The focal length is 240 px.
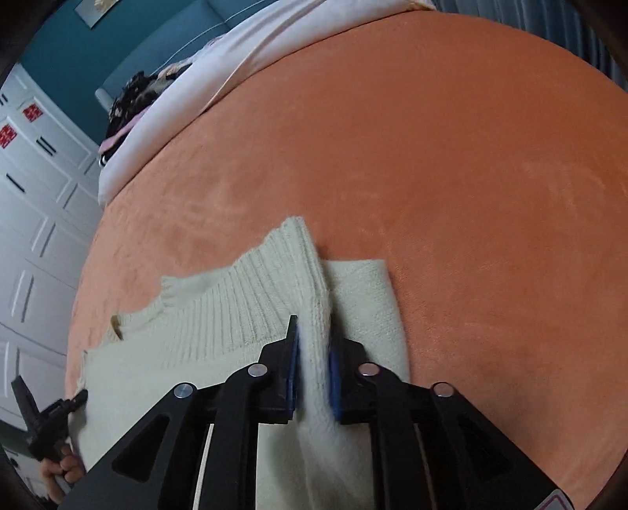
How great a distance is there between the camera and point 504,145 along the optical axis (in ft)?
0.467

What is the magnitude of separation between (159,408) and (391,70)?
0.433 m

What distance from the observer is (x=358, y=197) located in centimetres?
17.7

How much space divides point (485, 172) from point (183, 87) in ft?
2.845

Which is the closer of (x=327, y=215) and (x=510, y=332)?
(x=510, y=332)

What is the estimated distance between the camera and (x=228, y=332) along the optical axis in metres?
0.149

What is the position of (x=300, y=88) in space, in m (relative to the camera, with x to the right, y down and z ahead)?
(-0.027, -0.309, 0.346)

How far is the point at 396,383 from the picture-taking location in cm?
6.8

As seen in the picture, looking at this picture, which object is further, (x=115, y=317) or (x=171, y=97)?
(x=171, y=97)

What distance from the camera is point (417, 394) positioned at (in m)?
0.067

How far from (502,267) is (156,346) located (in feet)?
0.924

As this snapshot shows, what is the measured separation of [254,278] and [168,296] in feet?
0.381

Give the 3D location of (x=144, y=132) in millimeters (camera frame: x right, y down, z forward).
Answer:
(-585, -446, 580)

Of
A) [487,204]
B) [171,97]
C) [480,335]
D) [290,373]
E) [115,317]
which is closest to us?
[290,373]

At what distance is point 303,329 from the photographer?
102mm

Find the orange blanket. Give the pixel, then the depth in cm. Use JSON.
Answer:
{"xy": [451, 165], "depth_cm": 15.6}

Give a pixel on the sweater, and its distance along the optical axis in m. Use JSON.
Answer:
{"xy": [220, 298], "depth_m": 0.166}

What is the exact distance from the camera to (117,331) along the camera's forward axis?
0.239 m

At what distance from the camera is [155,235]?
305 mm
